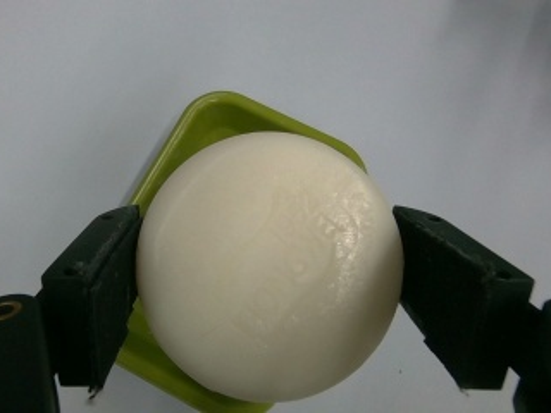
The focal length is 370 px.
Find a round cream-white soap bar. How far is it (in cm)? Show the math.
Location: (269, 255)
Edges: (138, 266), (402, 266)
Span in pixels = 402 − 138 = 264 px
Actual span ≈ 6.0 cm
Distance from the camera = focal length × actual span / span in pixels = 370 × 6.0 / 264 = 8.4 cm
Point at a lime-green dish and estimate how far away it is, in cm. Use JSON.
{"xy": [222, 116], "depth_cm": 19.0}
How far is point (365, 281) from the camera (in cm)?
8.0
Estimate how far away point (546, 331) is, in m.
0.062
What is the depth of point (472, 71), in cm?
23.2
